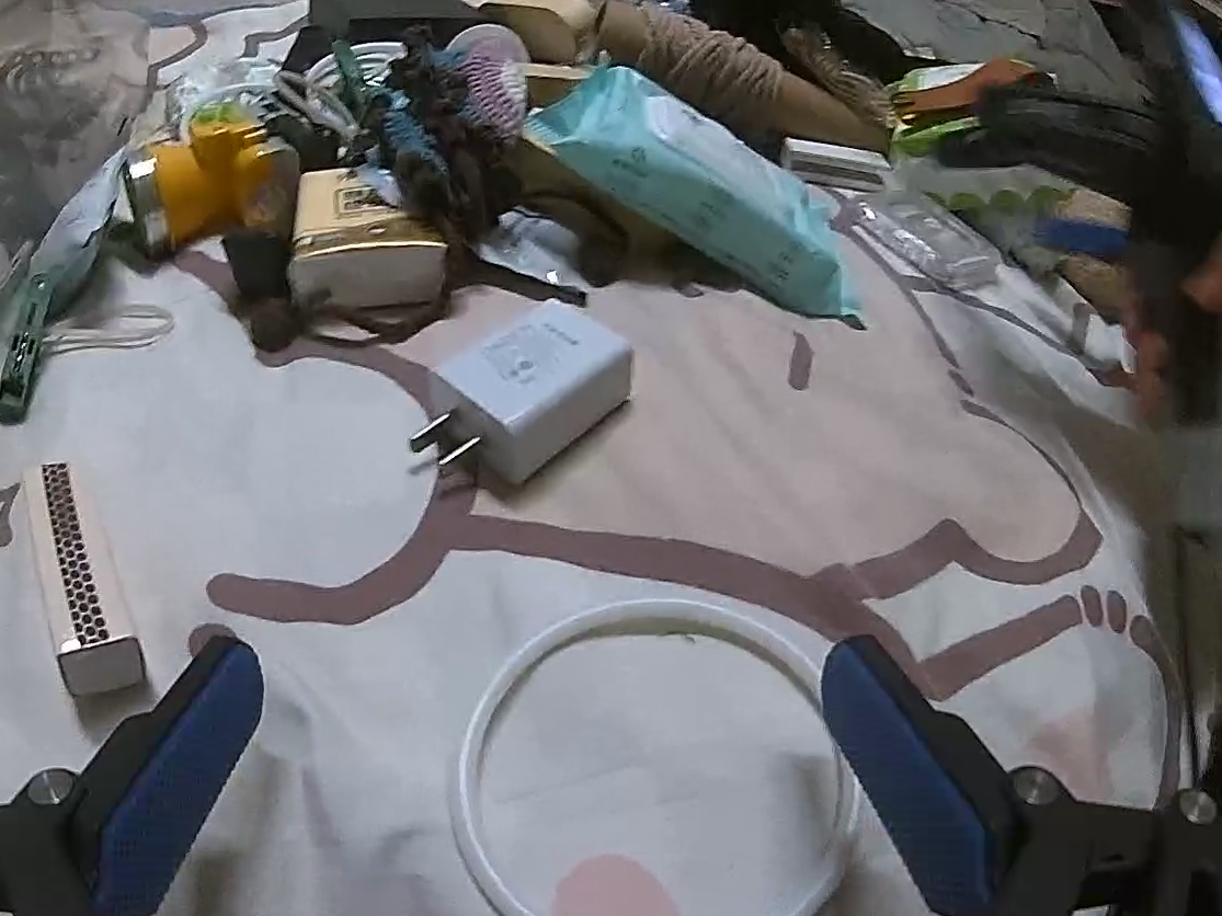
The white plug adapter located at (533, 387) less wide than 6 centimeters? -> yes
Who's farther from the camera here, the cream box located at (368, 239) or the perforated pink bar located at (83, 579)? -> the cream box
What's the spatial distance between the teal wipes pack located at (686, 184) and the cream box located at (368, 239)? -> roughly 11.4 centimeters
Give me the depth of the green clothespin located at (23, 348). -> roughly 17.2 centimeters
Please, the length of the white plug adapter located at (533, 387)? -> roughly 5.7 centimeters
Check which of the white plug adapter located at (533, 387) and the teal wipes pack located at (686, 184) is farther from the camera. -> the teal wipes pack
